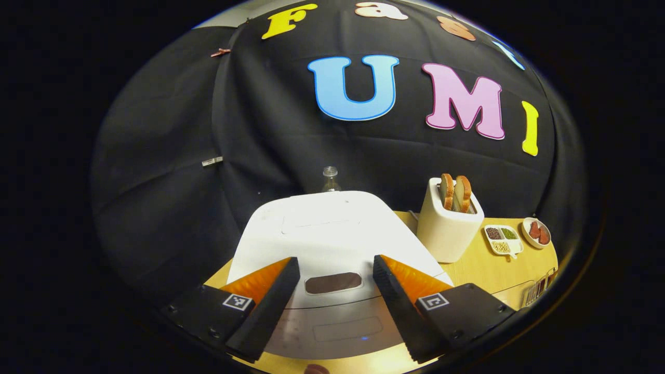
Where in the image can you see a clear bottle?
(330, 179)

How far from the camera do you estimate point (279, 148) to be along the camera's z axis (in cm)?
62.2

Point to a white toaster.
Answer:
(448, 228)

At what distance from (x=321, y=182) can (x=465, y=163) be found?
56.1 cm

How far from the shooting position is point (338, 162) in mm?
598

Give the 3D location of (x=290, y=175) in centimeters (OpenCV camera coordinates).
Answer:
(-17.9, -7.4, 67.9)

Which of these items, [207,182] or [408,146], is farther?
[207,182]

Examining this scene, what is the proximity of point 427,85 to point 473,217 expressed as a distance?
478 millimetres

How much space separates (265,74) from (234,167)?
0.513 m

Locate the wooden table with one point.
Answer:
(478, 270)

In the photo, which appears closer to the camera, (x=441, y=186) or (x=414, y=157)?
(x=441, y=186)

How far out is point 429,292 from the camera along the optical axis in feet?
0.241

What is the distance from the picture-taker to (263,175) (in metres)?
0.707

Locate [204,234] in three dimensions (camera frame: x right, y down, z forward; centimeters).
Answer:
(-63.2, 24.0, 60.9)

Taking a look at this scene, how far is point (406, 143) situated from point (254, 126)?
0.606 m

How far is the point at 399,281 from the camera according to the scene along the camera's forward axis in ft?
0.322

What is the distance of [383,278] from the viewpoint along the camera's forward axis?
0.115 metres

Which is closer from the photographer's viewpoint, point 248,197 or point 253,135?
point 253,135

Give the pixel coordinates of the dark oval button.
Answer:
(333,283)

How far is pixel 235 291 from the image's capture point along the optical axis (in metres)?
0.077

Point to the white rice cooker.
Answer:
[322,234]

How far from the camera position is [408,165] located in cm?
53.5
